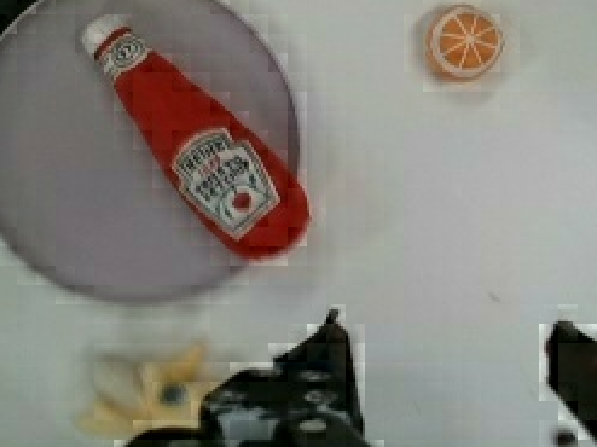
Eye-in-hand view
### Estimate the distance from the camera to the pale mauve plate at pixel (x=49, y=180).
0.535 m

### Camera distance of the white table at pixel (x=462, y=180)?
0.551 m

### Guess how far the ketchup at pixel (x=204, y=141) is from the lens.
0.494 m

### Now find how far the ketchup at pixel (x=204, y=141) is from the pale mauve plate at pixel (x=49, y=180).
0.124 m

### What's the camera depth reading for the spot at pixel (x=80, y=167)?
0.536 m

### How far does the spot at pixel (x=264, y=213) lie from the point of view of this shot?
0.495 m

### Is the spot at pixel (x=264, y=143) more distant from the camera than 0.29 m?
Yes

